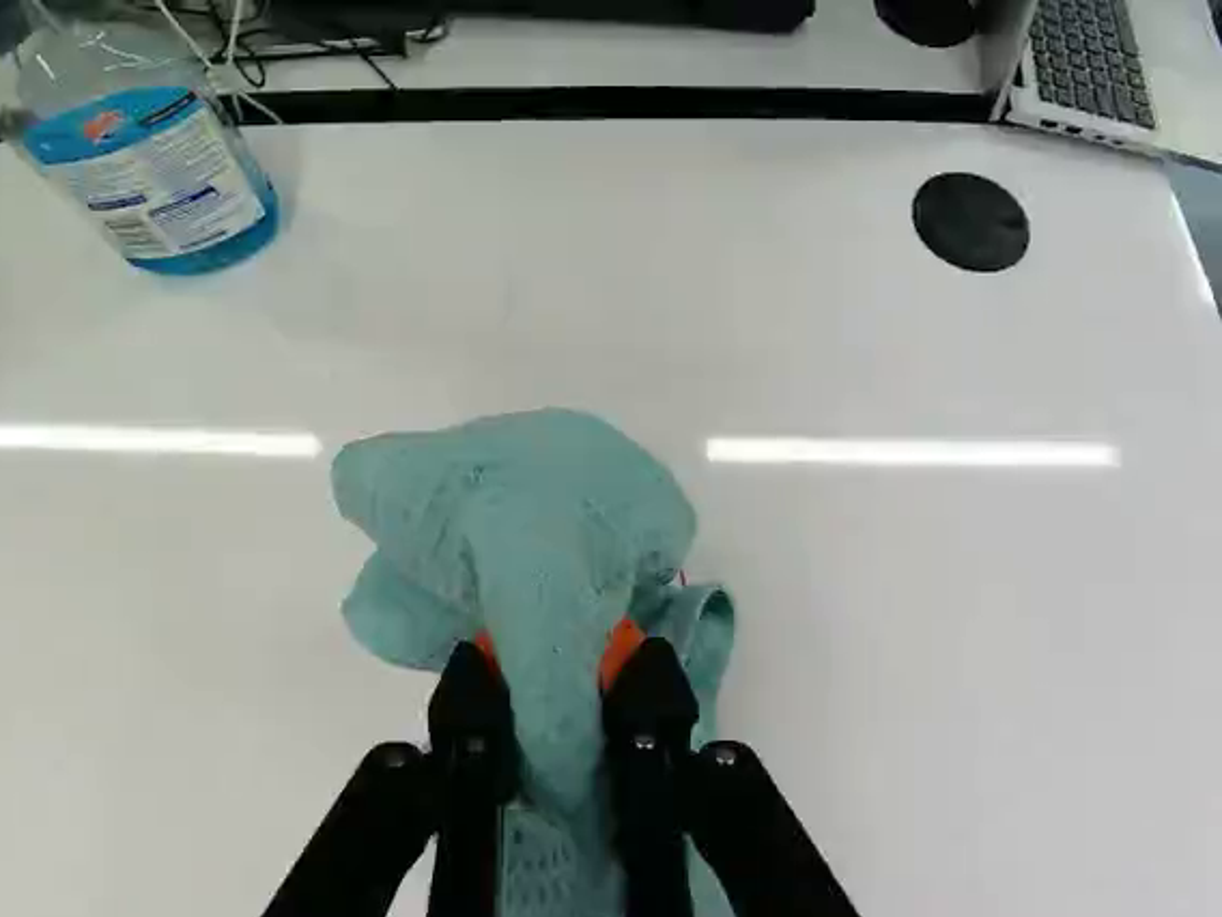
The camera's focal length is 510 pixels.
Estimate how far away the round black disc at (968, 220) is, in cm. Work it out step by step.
Actual span: about 9.0 cm
Edge pixels: (916, 194), (1026, 249)
Apparent span = sqrt((1026 - 916)^2 + (249 - 194)^2) = 123 px
Distance from the camera = focal length * actual span / apparent span = 510 * 9.0 / 123 = 37.3 cm
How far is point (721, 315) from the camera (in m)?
0.362
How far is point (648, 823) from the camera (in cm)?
10.5
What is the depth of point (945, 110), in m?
0.403
